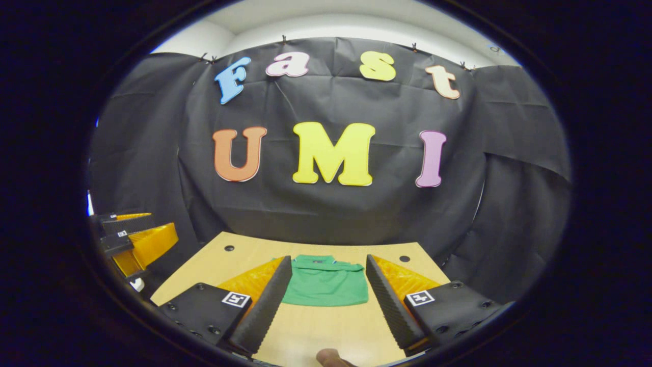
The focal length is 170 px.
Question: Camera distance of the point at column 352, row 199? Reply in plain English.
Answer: That's 74.4 cm.

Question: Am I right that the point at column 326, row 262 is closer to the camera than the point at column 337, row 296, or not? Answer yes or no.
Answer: No

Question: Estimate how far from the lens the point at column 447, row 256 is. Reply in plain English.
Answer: Around 79.3 cm.

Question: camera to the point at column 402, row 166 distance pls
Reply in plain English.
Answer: 70.2 cm or so.

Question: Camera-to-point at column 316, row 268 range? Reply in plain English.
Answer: About 59.8 cm from the camera.

